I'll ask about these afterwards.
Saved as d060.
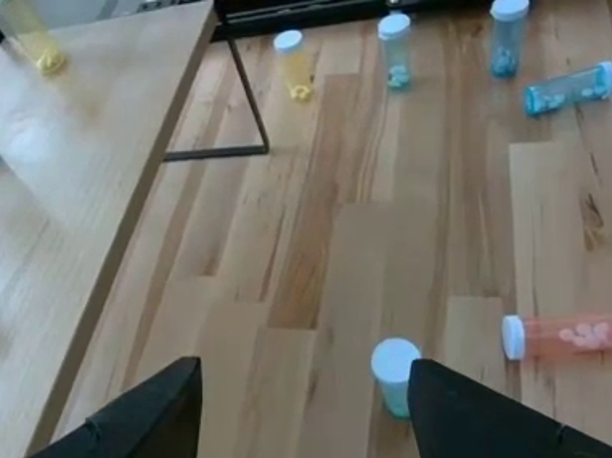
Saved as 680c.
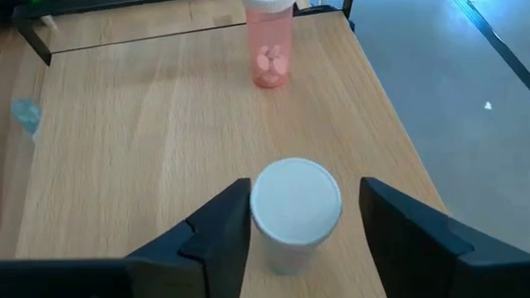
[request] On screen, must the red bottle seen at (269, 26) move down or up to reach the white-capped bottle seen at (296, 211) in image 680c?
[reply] down
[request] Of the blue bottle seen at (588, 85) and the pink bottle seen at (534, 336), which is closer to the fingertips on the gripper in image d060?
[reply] the pink bottle
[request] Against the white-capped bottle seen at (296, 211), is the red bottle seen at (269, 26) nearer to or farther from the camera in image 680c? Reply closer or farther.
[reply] farther
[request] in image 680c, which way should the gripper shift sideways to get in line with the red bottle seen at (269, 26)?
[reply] left
